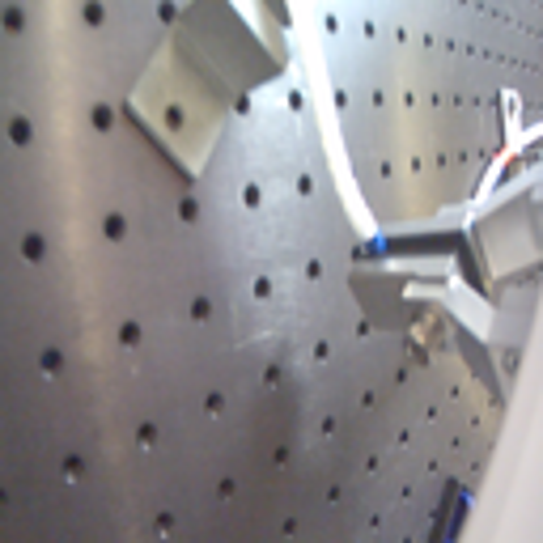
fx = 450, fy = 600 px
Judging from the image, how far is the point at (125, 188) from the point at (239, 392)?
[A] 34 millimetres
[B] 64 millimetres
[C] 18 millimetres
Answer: [B] 64 millimetres
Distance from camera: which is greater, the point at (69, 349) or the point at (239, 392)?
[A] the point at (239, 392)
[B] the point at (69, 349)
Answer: [A] the point at (239, 392)
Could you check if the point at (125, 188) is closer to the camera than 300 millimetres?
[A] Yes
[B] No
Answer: [A] Yes
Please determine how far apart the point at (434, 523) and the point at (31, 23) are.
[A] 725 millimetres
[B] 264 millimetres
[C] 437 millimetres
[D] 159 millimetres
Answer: [B] 264 millimetres
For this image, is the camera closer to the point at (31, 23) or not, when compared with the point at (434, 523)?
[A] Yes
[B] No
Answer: [A] Yes
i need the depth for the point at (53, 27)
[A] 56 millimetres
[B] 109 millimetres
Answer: [B] 109 millimetres
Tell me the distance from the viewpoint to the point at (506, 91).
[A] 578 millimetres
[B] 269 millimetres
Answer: [B] 269 millimetres
